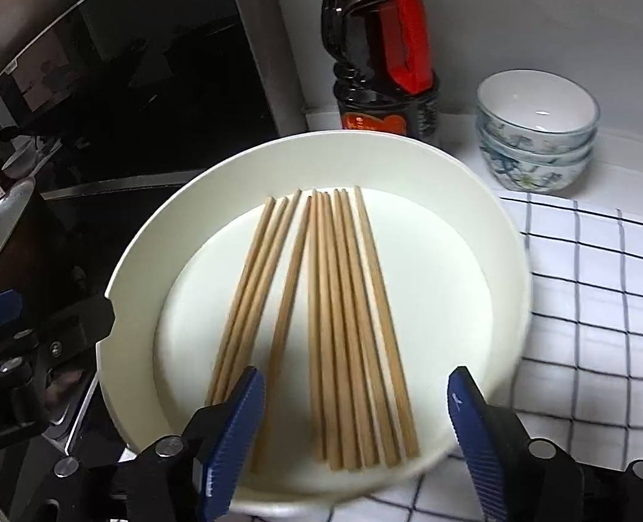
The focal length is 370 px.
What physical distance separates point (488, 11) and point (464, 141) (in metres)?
0.155

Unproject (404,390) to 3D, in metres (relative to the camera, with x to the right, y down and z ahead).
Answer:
(0.049, 0.077, 0.208)

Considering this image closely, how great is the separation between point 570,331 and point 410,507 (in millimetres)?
172

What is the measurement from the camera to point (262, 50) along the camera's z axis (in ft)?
1.084

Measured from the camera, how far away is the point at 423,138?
322 millimetres

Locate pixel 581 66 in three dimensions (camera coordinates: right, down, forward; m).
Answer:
(0.264, -0.215, 0.279)

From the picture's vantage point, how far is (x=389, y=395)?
0.213 metres

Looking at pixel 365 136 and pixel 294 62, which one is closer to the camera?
pixel 365 136

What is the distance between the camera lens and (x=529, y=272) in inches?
7.00

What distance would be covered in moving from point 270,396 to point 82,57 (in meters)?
0.483

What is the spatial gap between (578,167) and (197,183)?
1.115ft

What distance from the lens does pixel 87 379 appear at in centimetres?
29.8

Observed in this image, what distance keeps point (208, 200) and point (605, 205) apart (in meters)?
0.395

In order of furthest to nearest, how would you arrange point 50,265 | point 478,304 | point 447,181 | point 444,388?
point 50,265 → point 447,181 → point 478,304 → point 444,388

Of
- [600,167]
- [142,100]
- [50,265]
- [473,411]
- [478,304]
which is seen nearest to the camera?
[473,411]

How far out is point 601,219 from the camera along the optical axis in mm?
266

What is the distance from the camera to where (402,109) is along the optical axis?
29.6 cm

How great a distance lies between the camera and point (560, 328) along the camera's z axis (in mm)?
231

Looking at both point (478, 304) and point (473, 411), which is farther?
point (478, 304)

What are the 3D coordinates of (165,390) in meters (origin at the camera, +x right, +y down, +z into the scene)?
(-0.119, 0.094, 0.248)

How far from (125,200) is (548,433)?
580 millimetres

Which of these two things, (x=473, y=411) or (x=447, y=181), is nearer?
(x=473, y=411)

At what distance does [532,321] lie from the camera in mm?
241
